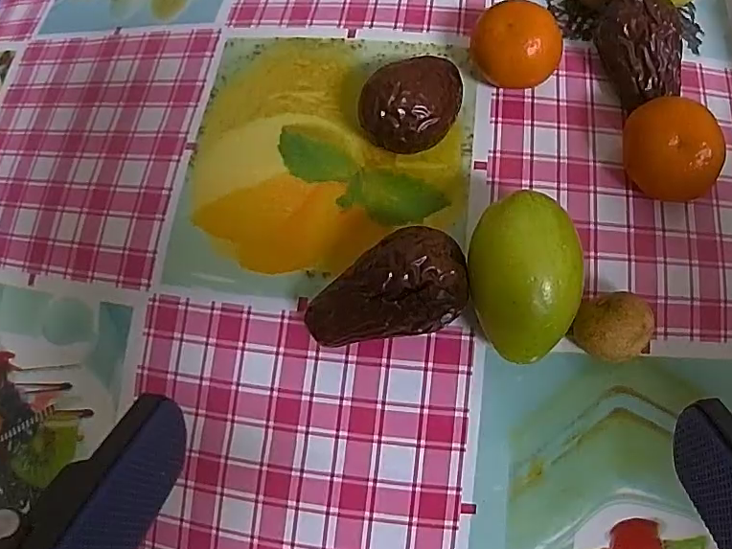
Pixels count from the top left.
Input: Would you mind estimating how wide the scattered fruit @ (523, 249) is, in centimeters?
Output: 3.4 cm
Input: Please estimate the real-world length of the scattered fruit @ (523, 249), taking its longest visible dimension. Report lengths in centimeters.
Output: 5.3 cm
